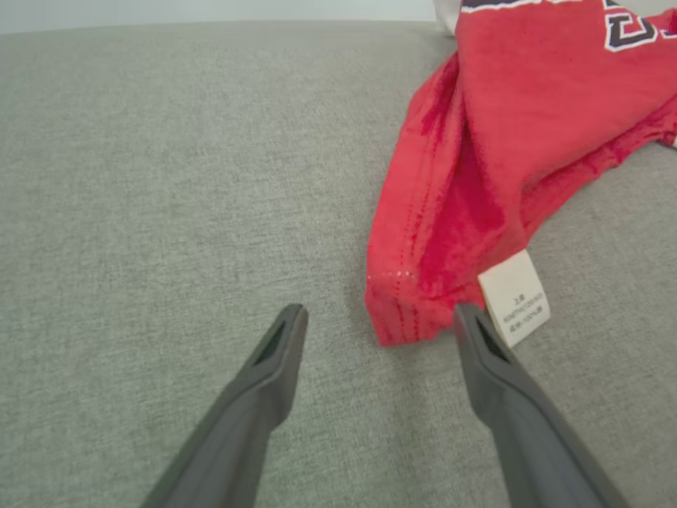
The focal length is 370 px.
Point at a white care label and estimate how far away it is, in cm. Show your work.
Position in the image: (515, 297)
Edges: (499, 263), (529, 333)
Size in the image = √((529 - 499)² + (333 - 263)²) = 76 px
Real size ≈ 3.0 cm
Distance from the camera = focal length · real size / size in the image = 370 · 3.0 / 76 = 14.6 cm
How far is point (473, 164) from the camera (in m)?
0.16
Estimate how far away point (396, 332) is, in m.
0.13
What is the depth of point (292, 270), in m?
0.14
